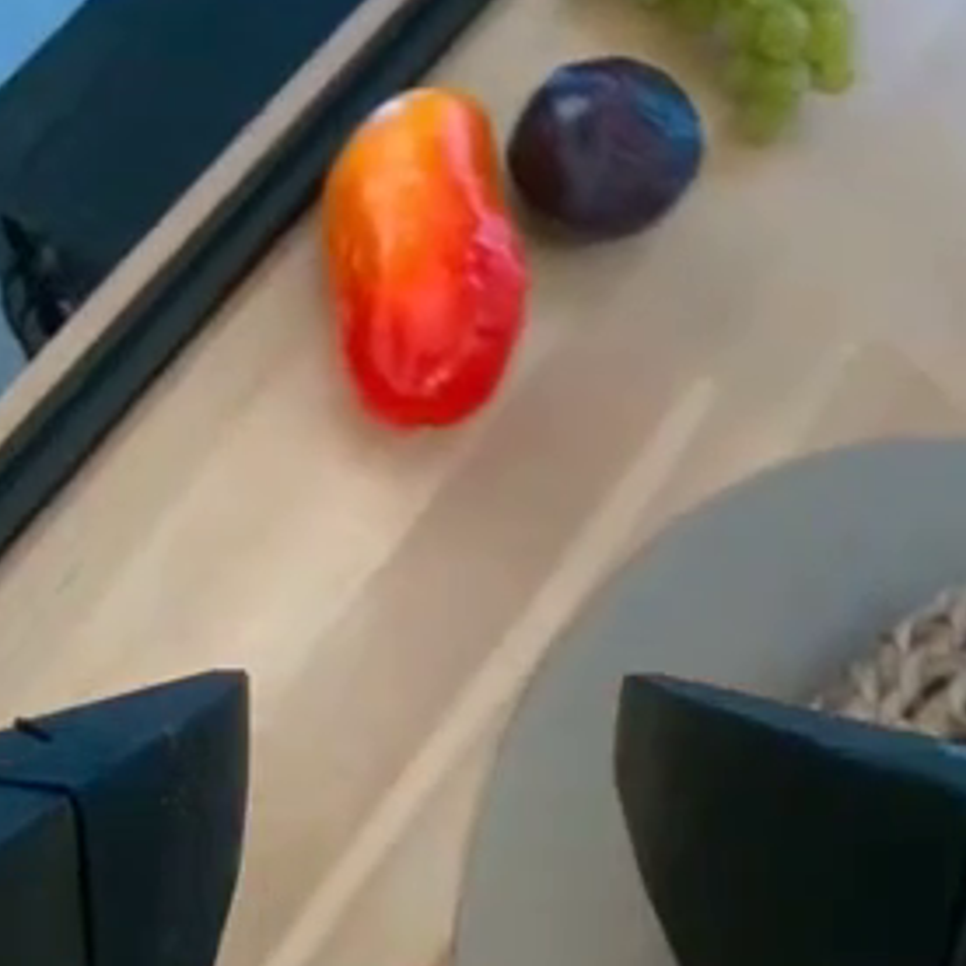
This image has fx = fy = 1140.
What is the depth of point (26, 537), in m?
0.372
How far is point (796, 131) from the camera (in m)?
0.446
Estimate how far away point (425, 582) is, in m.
0.384
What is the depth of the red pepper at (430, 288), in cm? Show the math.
Real size ≈ 11.0 cm
Edge pixels: (396, 100), (454, 420)
Size in the image = √((454 - 396)² + (420 - 100)²) = 325 px
Depth = focal length × real size / size in the image = 1140 × 11.0 / 325 = 38.6 cm
